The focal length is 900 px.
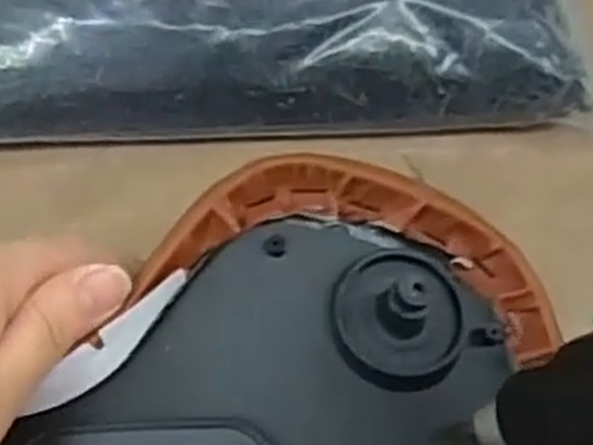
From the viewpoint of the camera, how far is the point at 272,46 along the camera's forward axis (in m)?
0.324

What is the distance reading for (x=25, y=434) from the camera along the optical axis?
10.53 inches

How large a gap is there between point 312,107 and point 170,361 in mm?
115

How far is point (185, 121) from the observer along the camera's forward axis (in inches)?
12.99

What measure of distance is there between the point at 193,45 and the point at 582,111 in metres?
0.151

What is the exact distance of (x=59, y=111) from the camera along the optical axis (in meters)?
0.322

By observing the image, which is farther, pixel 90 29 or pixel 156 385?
pixel 90 29

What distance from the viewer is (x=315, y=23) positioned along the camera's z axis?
0.325 metres

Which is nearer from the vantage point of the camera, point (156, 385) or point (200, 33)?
point (156, 385)

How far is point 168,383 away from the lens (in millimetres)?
274

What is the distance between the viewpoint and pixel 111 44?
0.313m

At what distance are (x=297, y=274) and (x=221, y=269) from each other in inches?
0.98

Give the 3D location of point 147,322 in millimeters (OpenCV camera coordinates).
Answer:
(-45, 30, 267)

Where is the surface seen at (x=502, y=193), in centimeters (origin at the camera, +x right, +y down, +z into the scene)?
(7.8, -1.2, 35.7)

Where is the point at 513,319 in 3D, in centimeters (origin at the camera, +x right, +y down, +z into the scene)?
(6.8, 3.0, 29.7)

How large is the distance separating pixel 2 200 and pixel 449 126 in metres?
0.176

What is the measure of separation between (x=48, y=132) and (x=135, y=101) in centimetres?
3.5

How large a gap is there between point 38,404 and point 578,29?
27.8 centimetres

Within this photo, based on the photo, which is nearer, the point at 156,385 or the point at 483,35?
the point at 156,385

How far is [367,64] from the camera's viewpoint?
0.326 meters

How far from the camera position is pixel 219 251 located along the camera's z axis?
279 millimetres
